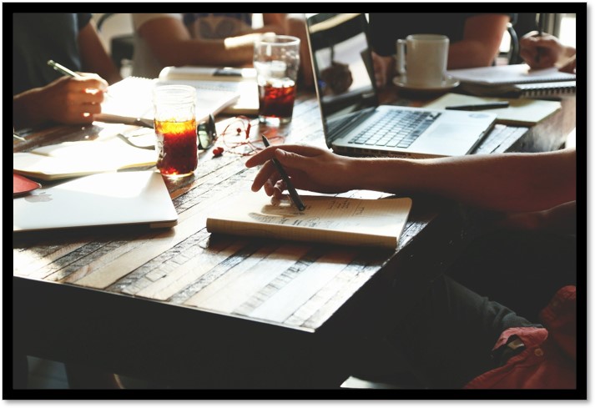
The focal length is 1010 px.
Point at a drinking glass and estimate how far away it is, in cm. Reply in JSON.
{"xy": [276, 77], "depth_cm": 164.6}
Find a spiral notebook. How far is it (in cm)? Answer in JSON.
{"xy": [140, 100], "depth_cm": 165.7}
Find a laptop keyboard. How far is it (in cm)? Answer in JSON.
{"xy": [395, 128], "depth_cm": 154.2}
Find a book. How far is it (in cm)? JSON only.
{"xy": [315, 219], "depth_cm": 118.1}
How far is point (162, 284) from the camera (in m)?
1.08
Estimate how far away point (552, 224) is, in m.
1.54
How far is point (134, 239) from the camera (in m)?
1.17
